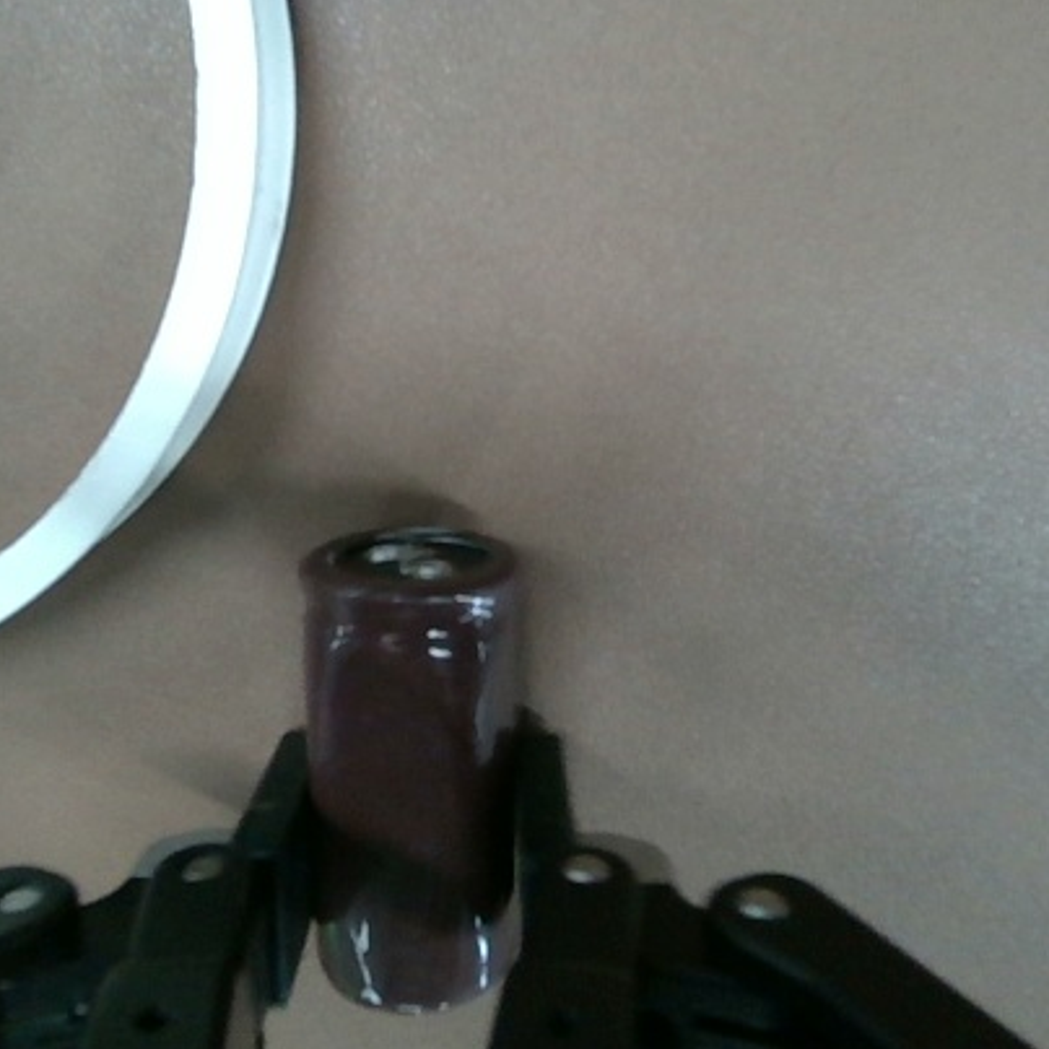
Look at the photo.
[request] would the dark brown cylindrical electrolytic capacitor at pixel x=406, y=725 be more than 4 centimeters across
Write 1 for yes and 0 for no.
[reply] 0
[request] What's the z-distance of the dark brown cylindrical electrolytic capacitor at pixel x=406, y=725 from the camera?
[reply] 13 centimeters.
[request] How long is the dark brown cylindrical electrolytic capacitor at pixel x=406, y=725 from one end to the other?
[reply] 7 centimeters.
